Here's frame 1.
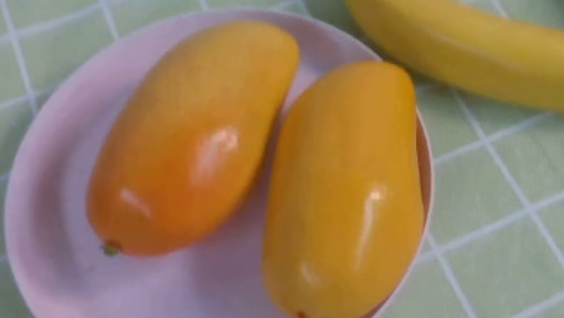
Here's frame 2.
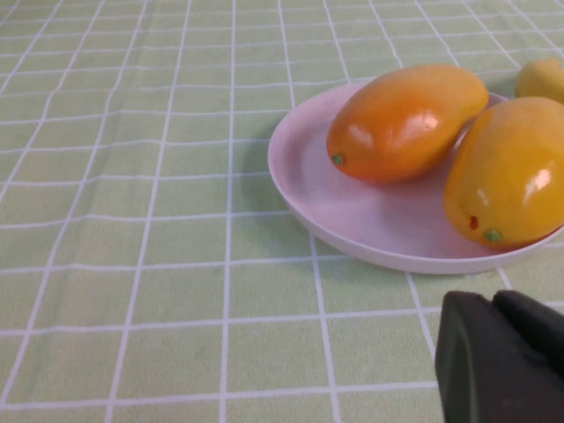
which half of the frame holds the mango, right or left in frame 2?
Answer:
right
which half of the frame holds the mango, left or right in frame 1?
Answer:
left
